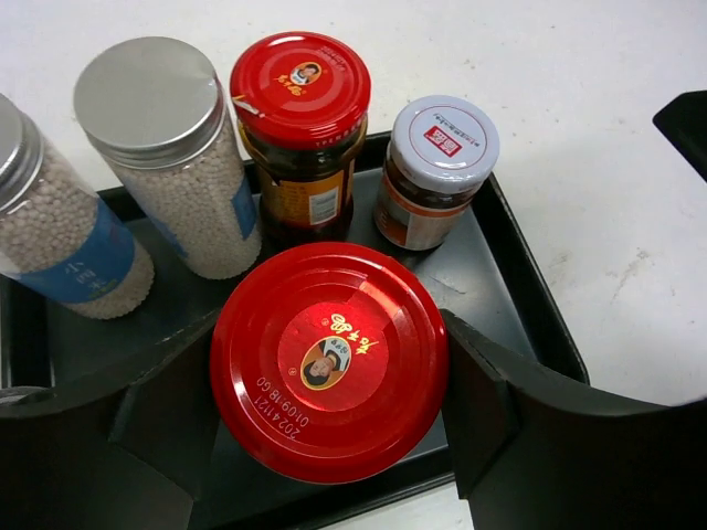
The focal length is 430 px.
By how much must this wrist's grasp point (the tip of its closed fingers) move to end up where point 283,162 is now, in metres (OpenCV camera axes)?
(-0.025, -0.069, 0.057)

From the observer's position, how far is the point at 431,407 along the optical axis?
0.11m

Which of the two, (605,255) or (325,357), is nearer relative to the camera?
(325,357)

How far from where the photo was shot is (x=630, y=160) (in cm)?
36.5

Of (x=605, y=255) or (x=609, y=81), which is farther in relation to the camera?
(x=609, y=81)

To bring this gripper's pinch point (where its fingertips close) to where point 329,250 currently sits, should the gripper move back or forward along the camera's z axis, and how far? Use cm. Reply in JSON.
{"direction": "back", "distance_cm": 2.6}

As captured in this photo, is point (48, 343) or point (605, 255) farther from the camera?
point (605, 255)

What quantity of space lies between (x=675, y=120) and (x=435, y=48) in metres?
0.30

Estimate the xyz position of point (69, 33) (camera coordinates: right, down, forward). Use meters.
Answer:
(-0.243, -0.209, 0.375)

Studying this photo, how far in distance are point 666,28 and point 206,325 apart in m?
0.54

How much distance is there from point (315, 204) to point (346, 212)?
4.1 centimetres

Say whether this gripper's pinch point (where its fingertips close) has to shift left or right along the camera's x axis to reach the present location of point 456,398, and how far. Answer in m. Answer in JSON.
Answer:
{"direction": "right", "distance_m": 0.034}

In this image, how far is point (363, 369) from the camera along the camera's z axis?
0.12 metres

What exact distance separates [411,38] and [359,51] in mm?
54

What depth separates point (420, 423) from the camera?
11.1 centimetres

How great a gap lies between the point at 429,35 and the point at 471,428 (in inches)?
15.78

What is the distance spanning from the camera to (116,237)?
0.24 metres

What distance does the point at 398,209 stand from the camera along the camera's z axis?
27.4 centimetres

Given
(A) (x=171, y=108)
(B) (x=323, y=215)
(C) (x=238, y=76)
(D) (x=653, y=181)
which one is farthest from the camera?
(D) (x=653, y=181)

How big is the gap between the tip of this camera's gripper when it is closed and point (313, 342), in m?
0.03

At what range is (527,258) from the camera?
299mm

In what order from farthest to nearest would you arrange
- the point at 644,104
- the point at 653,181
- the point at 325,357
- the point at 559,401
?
the point at 644,104
the point at 653,181
the point at 325,357
the point at 559,401

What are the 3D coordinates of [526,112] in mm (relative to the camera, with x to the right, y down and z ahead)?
(160, -140, 377)

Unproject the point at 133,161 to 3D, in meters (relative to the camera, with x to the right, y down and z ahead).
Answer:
(-0.085, -0.044, 0.172)

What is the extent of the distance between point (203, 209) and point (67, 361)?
15.4 centimetres

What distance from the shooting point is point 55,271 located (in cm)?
21.3

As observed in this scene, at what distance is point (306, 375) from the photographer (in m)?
0.11
